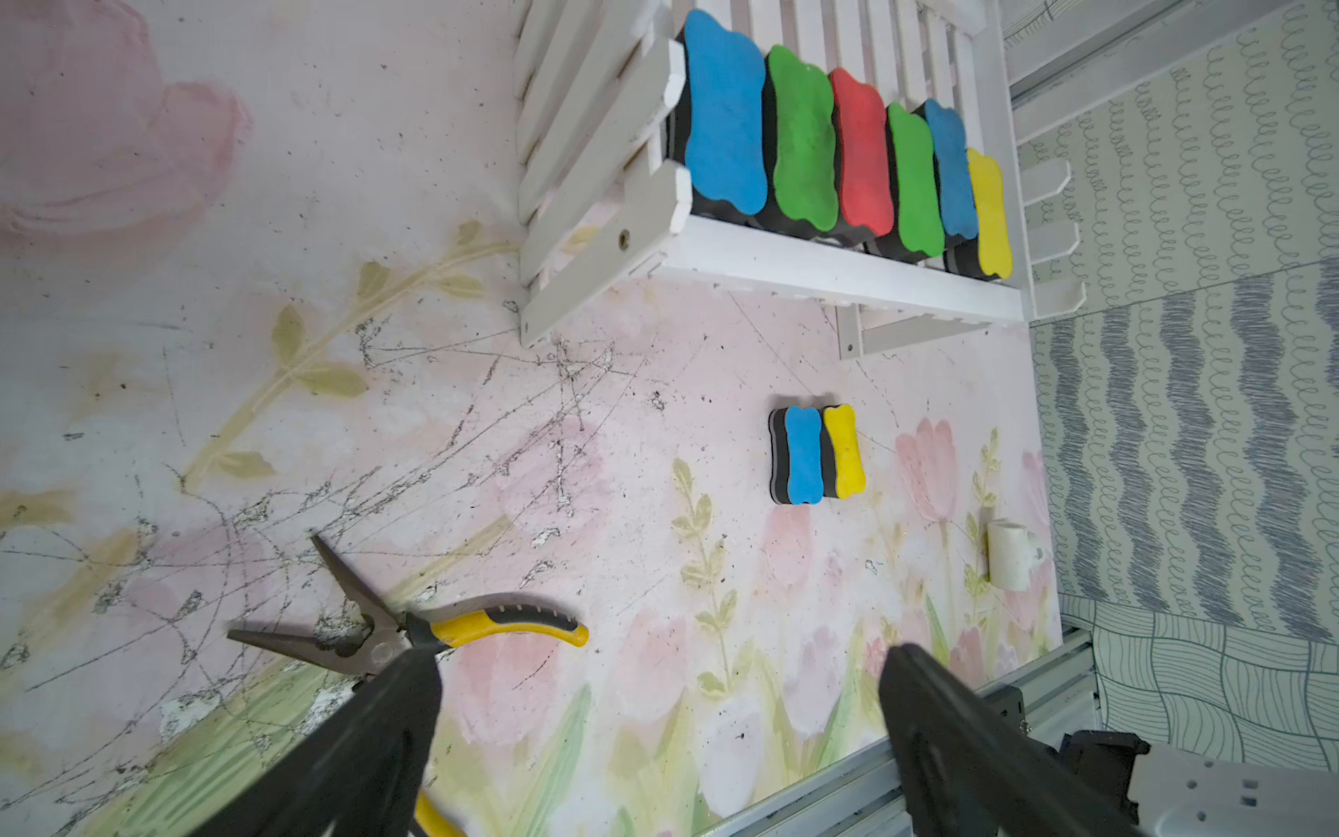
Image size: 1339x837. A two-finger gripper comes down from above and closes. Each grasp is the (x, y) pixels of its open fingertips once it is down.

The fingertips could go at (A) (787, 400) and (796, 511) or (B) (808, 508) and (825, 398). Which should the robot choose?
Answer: A

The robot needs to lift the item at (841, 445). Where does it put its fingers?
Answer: [[805, 399], [815, 511]]

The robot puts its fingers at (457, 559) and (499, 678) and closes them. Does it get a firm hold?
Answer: Yes

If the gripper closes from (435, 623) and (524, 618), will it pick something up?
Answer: No

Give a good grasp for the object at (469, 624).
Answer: [[443, 672], [499, 575]]

